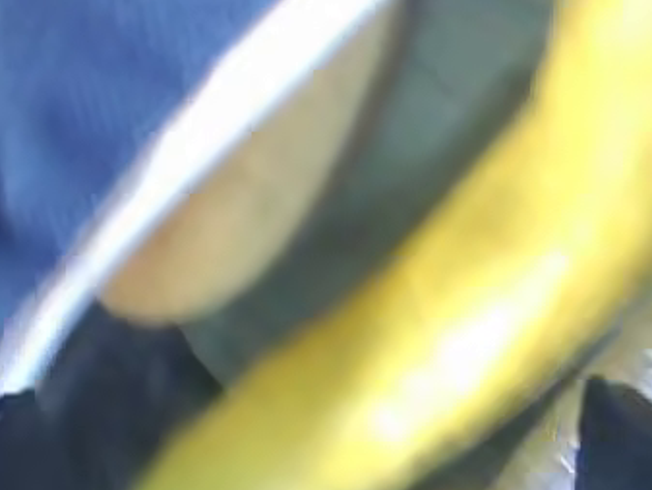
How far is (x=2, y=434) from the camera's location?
0.336 ft

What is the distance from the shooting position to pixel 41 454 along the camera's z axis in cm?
11.4

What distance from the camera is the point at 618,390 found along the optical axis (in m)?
0.11

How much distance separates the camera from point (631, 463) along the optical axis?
0.331 feet

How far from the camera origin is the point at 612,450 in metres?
0.11
